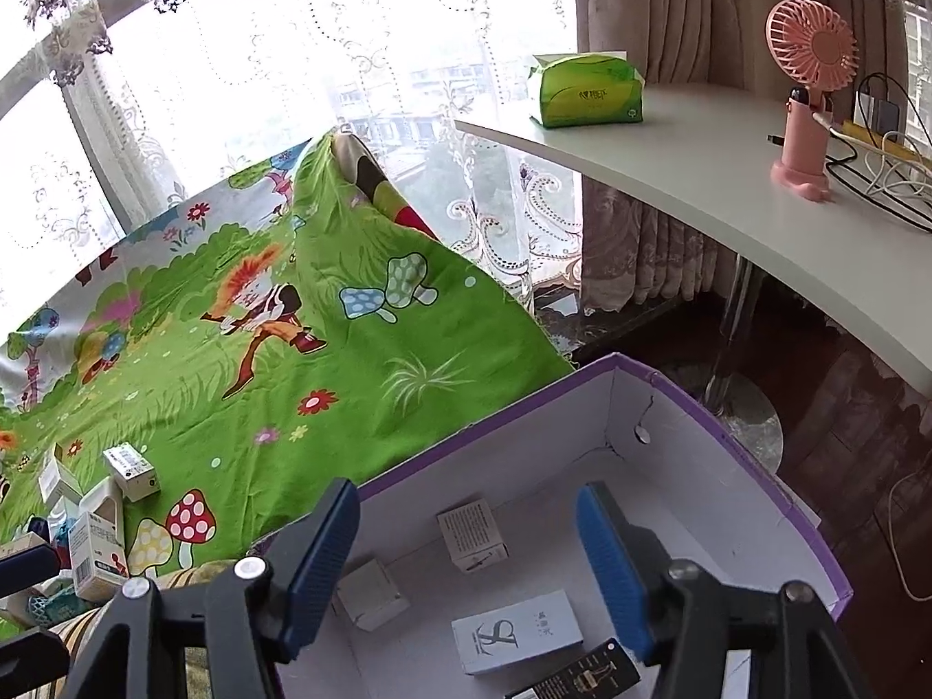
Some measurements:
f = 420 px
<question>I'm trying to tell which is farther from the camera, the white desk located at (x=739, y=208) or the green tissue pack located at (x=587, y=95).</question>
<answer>green tissue pack</answer>
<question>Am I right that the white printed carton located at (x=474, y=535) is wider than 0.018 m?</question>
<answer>Yes.</answer>
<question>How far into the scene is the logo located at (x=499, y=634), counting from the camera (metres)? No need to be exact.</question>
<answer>0.24</answer>
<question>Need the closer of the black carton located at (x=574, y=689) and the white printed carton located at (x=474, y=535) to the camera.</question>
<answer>black carton</answer>
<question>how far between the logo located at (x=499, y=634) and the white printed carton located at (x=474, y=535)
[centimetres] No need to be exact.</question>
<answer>8</answer>
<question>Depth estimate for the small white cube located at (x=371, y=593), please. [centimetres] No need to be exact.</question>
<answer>28</answer>
